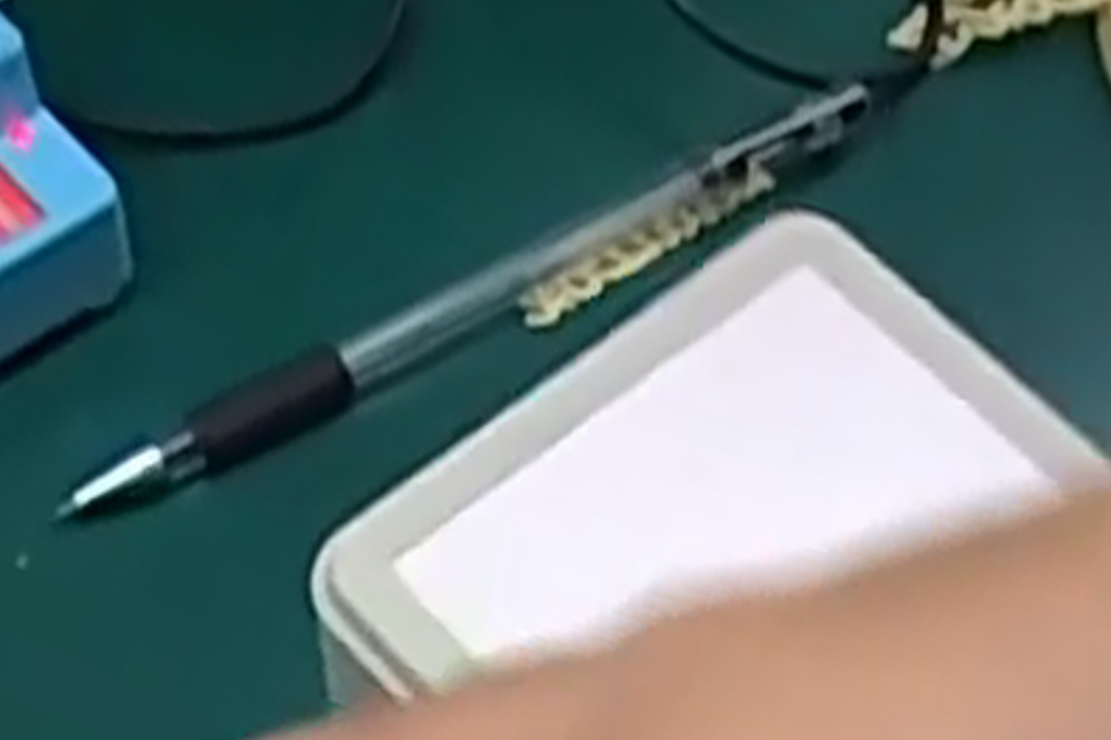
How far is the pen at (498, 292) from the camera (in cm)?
38.7
